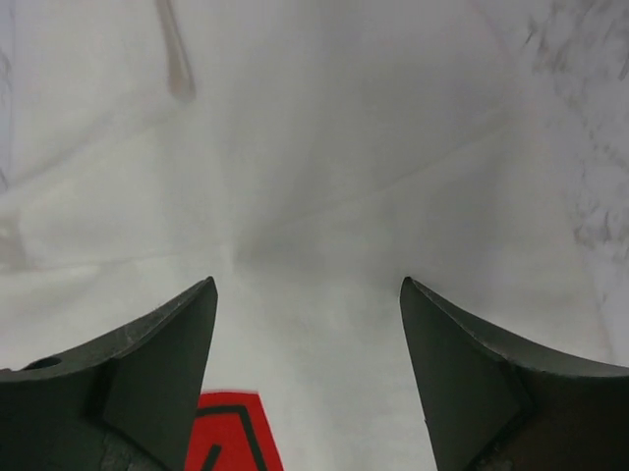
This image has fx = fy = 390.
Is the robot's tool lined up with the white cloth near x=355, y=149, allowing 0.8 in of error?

No.

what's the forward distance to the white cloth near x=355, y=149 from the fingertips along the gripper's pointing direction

It's 33 mm.

